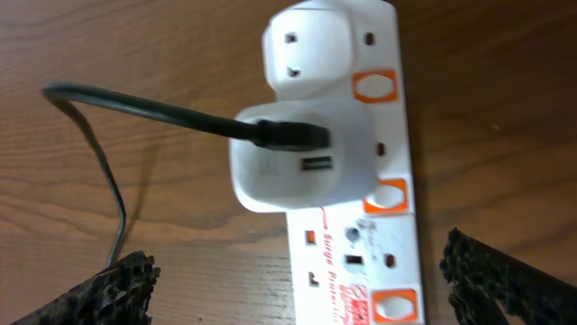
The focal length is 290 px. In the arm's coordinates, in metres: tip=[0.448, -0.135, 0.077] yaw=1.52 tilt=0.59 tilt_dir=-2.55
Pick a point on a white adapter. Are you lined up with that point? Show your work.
White adapter: pixel (285, 181)
Going straight down, the gripper lands at: (329, 232)
Gap right in the image: about -0.010 m
Gap up in the image: about 0.028 m
Image right, in the arm's axes = (cos(yaw), sin(yaw)) = (cos(1.52), sin(1.52)) = (0.051, 0.999)
Image up, in the arm's axes = (-sin(yaw), cos(yaw)) = (-0.999, 0.051)
Move = gap right * image right + gap up * image up = -0.010 * (0.051, 0.999) + 0.028 * (-0.999, 0.051) = (-0.028, -0.009) m
Target = tip + move = (0.448, -0.135) + (-0.028, -0.009) = (0.420, -0.144) m
Length of the move = sqrt((-0.028)^2 + (-0.009)^2) = 0.029 m
Lined up (within 0.02 m)? 0.029 >= 0.02, so no
